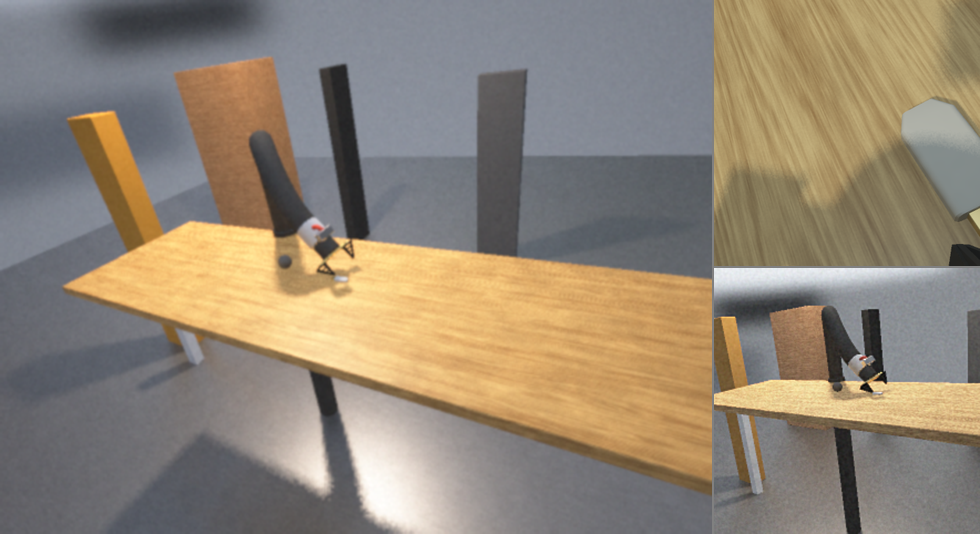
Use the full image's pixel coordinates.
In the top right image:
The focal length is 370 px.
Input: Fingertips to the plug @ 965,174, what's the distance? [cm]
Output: roughly 4.9 cm
